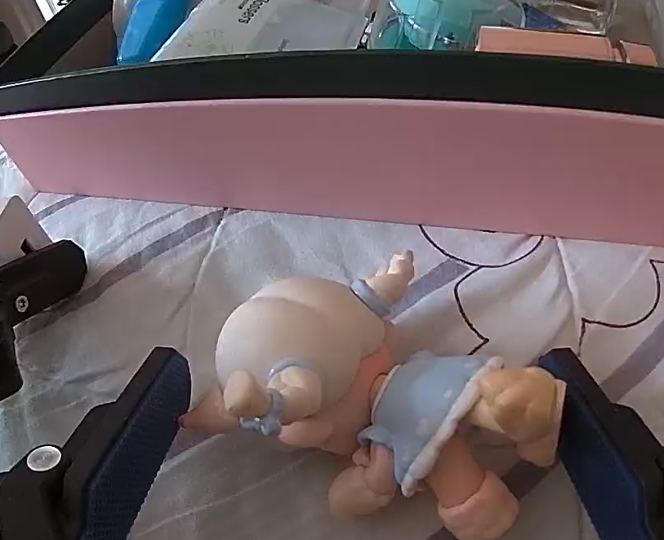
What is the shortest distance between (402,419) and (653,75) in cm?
9.2

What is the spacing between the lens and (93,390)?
0.139 m

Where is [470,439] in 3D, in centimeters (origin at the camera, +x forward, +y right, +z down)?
(10.5, 3.0, 3.8)

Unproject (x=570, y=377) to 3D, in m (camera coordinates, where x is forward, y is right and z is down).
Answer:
(0.092, 0.047, 0.022)

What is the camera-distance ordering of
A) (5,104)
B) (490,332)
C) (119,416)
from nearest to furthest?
(119,416), (490,332), (5,104)

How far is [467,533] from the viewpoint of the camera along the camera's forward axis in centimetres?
9.1

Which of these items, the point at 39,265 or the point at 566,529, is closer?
the point at 566,529

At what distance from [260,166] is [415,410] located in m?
0.092

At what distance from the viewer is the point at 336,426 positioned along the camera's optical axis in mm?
96

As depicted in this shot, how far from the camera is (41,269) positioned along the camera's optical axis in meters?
0.146

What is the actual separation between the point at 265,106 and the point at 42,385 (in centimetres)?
11.4

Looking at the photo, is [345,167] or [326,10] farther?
[326,10]

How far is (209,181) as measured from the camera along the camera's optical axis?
0.541ft

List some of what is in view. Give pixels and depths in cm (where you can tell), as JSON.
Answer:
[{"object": "clear plastic case", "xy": [270, 11]}, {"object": "small doll figurine", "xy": [359, 398], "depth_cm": 9.7}]

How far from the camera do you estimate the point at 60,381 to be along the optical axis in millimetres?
143

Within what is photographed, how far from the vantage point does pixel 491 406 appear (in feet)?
0.265

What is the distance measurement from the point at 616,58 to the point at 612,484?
106 mm

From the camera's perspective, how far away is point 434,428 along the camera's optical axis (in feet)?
0.283
